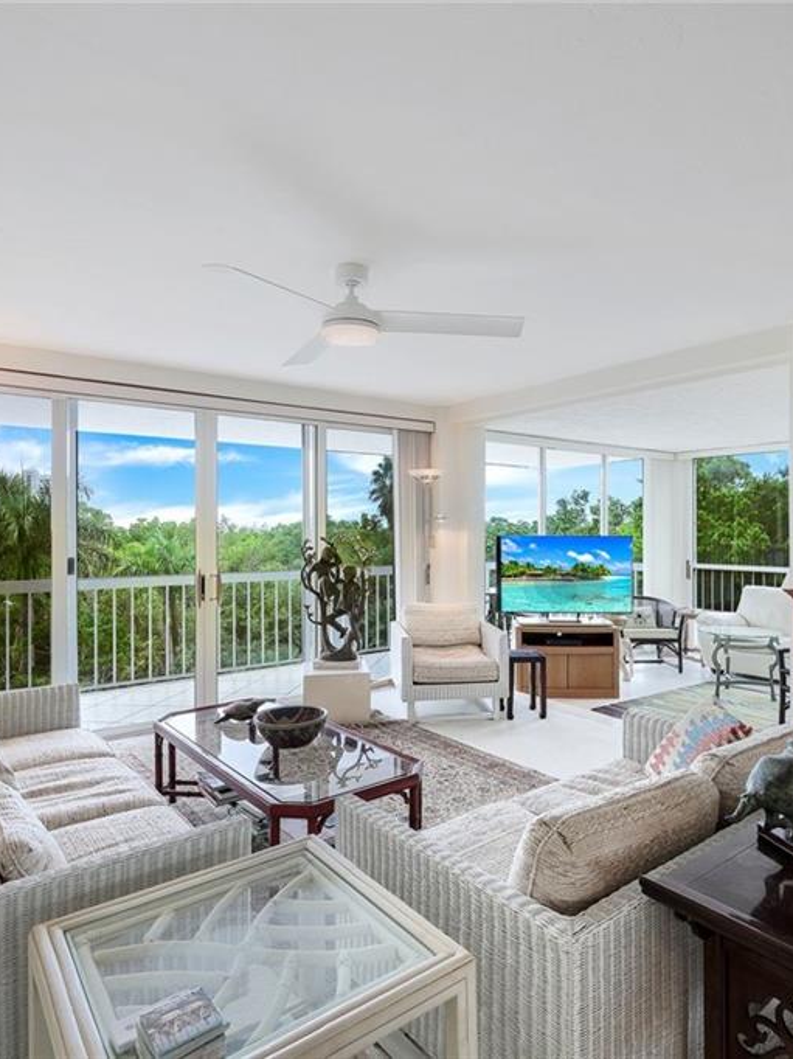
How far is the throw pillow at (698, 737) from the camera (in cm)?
221.1
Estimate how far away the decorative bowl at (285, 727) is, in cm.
280.7
